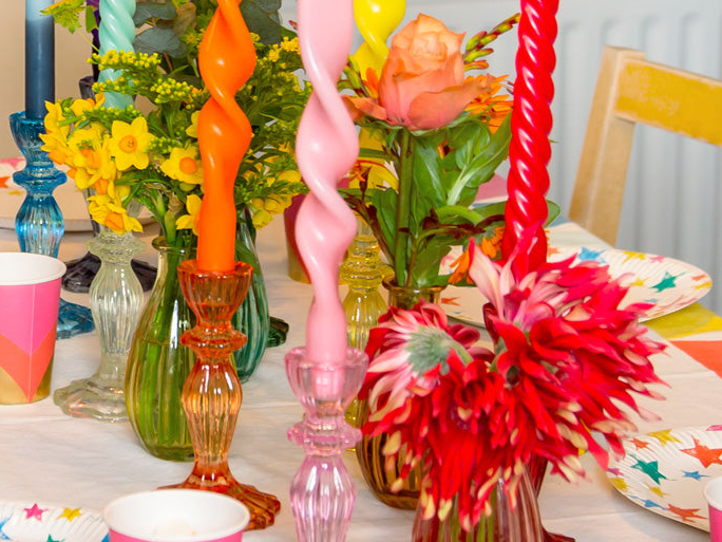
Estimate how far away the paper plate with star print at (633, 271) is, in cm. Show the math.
Opposite edges: (440, 293), (711, 285)
Physical size: about 19.6 cm
Size in the image = sqrt((711 - 440)^2 + (293 - 285)^2) = 271 px
Focal length: about 2800 px
Distance from the camera = focal length * physical size / size in the image = 2800 * 19.6 / 271 = 202.5 cm
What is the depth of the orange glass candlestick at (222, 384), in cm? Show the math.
Opposite edges: (237, 261), (234, 498)
Physical size: about 13.4 cm
Size in the image = sqrt((237 - 234)^2 + (498 - 261)^2) = 237 px
Distance from the camera = focal length * physical size / size in the image = 2800 * 13.4 / 237 = 158.3 cm
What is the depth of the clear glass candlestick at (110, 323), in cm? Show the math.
Opposite edges: (116, 232), (89, 418)
Physical size: about 12.1 cm
Size in the image = sqrt((116 - 89)^2 + (418 - 232)^2) = 188 px
Distance from the camera = focal length * physical size / size in the image = 2800 * 12.1 / 188 = 180.2 cm
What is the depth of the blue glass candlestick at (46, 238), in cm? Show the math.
Opposite edges: (23, 111), (65, 338)
Physical size: about 16.6 cm
Size in the image = sqrt((65 - 23)^2 + (338 - 111)^2) = 231 px
Distance from the camera = focal length * physical size / size in the image = 2800 * 16.6 / 231 = 201.2 cm
